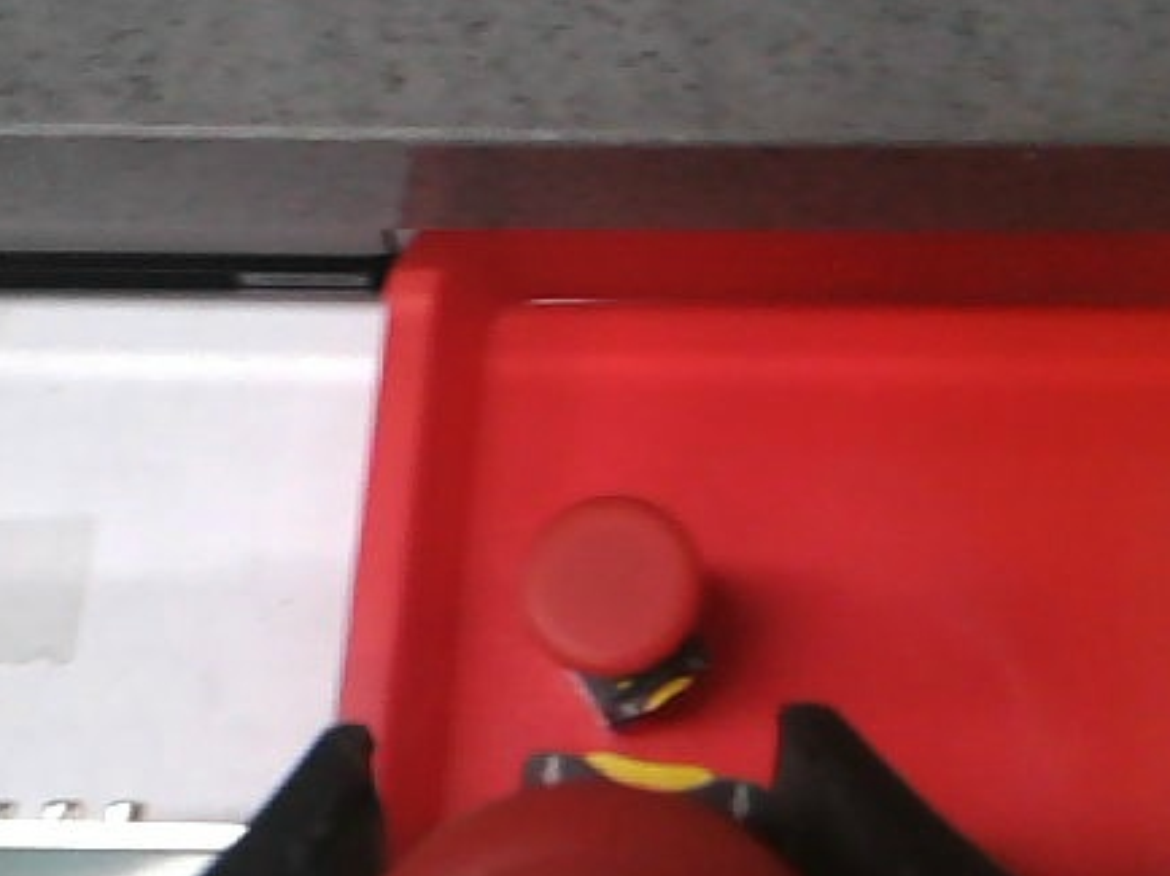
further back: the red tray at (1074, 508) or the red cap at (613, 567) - The red tray.
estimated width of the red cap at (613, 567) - 1.4 in.
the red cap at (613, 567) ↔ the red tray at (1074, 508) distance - 5.6 in.
